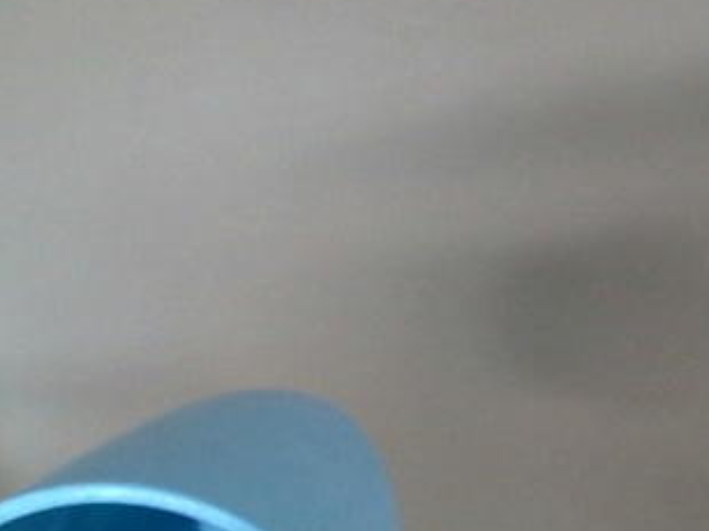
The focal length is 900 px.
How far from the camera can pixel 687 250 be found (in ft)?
1.262

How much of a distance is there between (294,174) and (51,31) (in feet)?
0.666

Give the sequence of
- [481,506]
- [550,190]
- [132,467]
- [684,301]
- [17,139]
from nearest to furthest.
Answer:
[132,467], [684,301], [550,190], [481,506], [17,139]

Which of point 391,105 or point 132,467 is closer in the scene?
point 132,467

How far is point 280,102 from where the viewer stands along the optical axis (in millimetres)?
498

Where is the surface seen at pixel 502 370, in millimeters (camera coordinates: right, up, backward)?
(77, -55, -457)

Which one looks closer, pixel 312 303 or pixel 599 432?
pixel 599 432

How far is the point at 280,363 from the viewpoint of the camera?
54.8 cm

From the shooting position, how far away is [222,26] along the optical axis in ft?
1.663

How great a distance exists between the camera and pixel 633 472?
427mm

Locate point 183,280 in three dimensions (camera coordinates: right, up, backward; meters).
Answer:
(-0.106, -0.010, -0.579)

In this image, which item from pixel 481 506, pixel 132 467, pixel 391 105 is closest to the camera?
pixel 132 467

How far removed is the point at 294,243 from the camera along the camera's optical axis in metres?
0.517

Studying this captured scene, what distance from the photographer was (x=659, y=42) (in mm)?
370

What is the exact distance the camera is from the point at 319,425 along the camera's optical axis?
0.593 feet

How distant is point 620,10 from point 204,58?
244 millimetres

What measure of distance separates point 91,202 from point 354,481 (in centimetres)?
48.1

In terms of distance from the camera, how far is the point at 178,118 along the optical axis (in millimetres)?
545

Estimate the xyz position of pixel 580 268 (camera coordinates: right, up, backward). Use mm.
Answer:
(108, -2, -417)

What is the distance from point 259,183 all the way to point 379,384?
133 mm

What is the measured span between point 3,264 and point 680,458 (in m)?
0.504

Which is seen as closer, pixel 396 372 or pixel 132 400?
pixel 396 372

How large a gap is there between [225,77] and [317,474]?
15.41 inches
